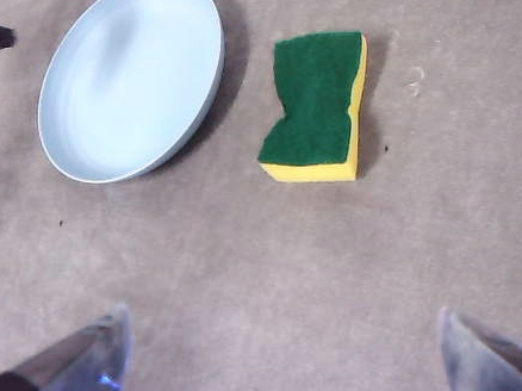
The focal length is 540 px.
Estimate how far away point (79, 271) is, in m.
0.46
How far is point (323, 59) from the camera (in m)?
0.37
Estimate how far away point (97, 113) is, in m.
0.49
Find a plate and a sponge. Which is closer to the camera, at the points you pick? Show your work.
Plate: pixel (132, 74), depth: about 48.5 cm
Sponge: pixel (310, 146), depth: about 35.3 cm
Depths: 35.3 < 48.5
Answer: sponge
